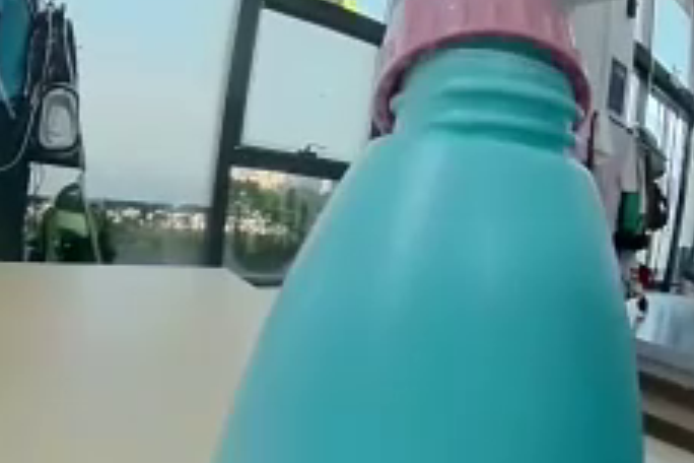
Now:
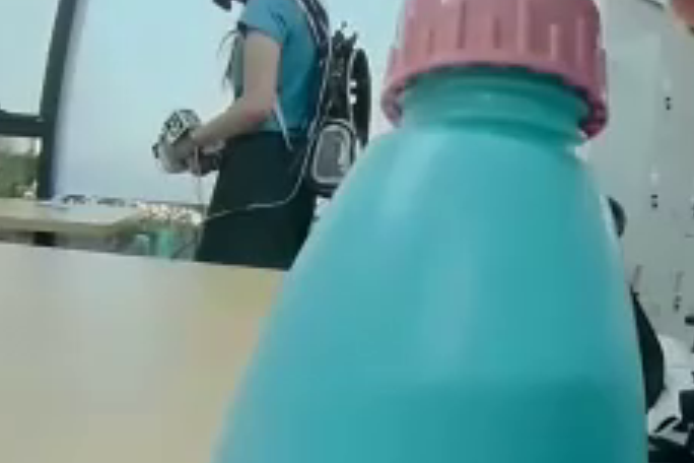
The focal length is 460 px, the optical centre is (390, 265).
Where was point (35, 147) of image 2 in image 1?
out of view
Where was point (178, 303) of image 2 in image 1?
[1, 314]
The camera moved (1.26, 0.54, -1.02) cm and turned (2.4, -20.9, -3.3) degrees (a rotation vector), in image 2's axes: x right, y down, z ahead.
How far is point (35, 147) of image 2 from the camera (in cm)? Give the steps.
Same point in image 1: out of view, so can't triangulate
Estimated depth: about 189.1 cm
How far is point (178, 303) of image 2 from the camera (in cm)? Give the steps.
Same point in image 1: (1, 314)
Lens distortion: too large to triangulate
Estimated depth: about 45.4 cm
